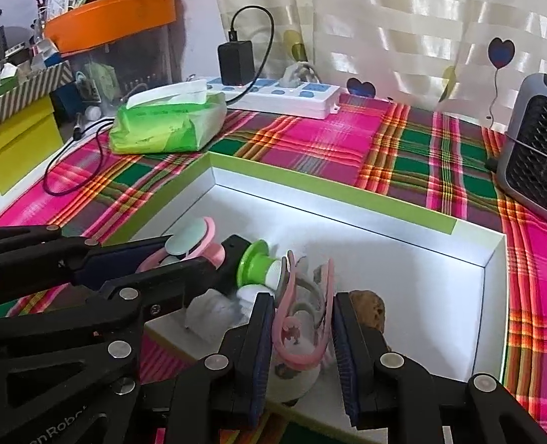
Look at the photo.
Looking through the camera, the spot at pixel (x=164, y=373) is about 0.153 metres away.
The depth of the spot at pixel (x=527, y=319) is 0.148 metres.
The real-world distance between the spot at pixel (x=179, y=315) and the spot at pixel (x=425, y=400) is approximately 0.139 metres.
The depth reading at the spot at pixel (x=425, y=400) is 0.058 metres.
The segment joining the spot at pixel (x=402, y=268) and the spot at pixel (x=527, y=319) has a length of 0.101 metres.
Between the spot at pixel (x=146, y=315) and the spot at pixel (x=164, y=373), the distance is 0.075 metres.
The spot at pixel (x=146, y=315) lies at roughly 0.101 metres from the camera.
